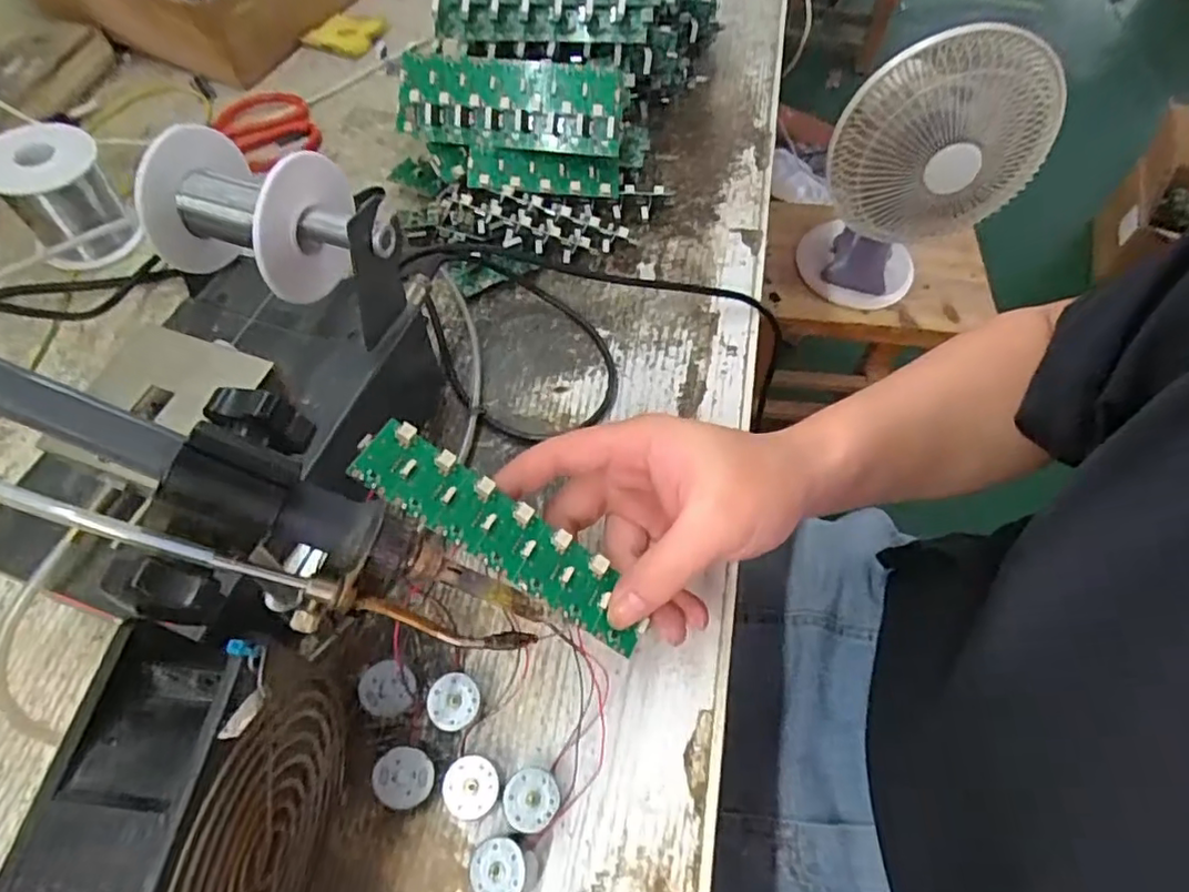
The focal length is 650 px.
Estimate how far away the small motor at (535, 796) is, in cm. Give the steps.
Endpoints: (531, 766), (531, 835)
Actual size ≈ 2.9 cm
Size in the image = 835 - 766 = 69 px
Distance = focal length · actual size / size in the image = 650 · 2.9 / 69 = 27.3 cm
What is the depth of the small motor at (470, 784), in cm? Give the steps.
Endpoints: (470, 754), (470, 821)
Actual size ≈ 2.8 cm
Size in the image = 821 - 754 = 67 px
Distance = focal length · actual size / size in the image = 650 · 2.8 / 67 = 27.2 cm
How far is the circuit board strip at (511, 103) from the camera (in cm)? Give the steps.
Endpoints: (398, 95), (623, 114)
Actual size ≈ 14.8 cm
Size in the image = √((623 - 398)² + (114 - 95)²) = 226 px
Distance = focal length · actual size / size in the image = 650 · 14.8 / 226 = 42.6 cm
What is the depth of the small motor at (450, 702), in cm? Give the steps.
Endpoints: (453, 671), (453, 732)
Actual size ≈ 2.7 cm
Size in the image = 732 - 671 = 61 px
Distance = focal length · actual size / size in the image = 650 · 2.7 / 61 = 28.8 cm
